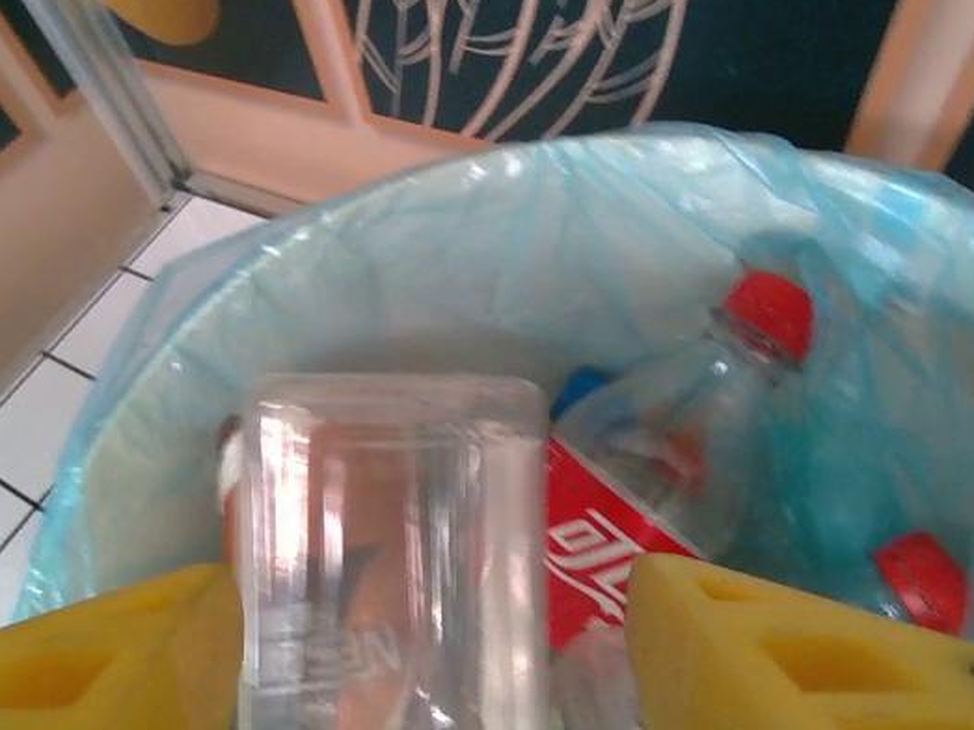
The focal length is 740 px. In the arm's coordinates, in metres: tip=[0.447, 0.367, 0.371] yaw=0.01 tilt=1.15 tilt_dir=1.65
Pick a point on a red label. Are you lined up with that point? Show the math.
Red label: at (602, 542)
Where the gripper would land if lowered straight down: (472, 689)
Error right in the image ≈ 0.031 m
Error up in the image ≈ 0.050 m
Image right, in the arm's axes = (cos(yaw), sin(yaw)) = (cos(0.01), sin(0.01)) = (1.000, 0.010)
Image up, in the arm's axes = (-sin(yaw), cos(yaw)) = (-0.010, 1.000)
Move = error right * image right + error up * image up = 0.031 * (1.000, 0.010) + 0.050 * (-0.010, 1.000) = (0.030, 0.050) m
Target = tip + move = (0.447, 0.367) + (0.030, 0.050) = (0.477, 0.417) m
Length of the move = sqrt(0.030^2 + 0.050^2) = 0.058 m
Lined up (within 0.02 m)? 0.058 >= 0.02, so no
